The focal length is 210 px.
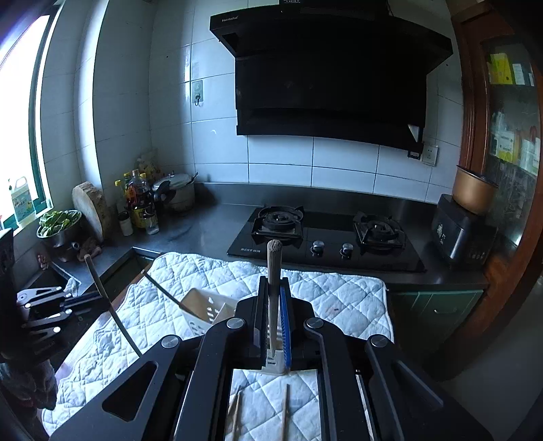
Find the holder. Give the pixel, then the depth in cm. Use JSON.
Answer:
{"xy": [203, 305], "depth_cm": 37.1}

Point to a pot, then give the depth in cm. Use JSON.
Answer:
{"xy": [182, 198], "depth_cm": 100.6}

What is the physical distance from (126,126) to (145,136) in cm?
17.4

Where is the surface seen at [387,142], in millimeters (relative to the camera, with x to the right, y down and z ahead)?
(532, -402, 782)

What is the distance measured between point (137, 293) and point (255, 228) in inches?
20.09

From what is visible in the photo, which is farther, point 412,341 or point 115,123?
point 115,123

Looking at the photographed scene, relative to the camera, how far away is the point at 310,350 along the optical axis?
0.068 meters

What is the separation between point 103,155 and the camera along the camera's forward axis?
751 millimetres

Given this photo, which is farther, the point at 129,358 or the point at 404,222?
the point at 404,222

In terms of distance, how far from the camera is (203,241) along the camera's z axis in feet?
2.677

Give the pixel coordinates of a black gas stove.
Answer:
(325, 237)

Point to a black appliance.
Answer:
[461,234]

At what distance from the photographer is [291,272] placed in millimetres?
606

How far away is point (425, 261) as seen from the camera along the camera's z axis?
25.81 inches

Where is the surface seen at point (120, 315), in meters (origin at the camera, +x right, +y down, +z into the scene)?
(-0.408, 0.232, 0.428)

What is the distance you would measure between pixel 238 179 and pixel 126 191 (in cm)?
61.3

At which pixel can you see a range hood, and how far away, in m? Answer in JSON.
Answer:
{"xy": [329, 85], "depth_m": 0.702}

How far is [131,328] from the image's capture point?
1.322ft

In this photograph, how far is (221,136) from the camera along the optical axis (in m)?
1.001

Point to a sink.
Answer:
(44, 282)

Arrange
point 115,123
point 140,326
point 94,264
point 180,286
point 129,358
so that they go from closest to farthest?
point 129,358, point 140,326, point 180,286, point 94,264, point 115,123

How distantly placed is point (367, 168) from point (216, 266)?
82.6 centimetres

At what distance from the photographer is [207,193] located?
113.9cm
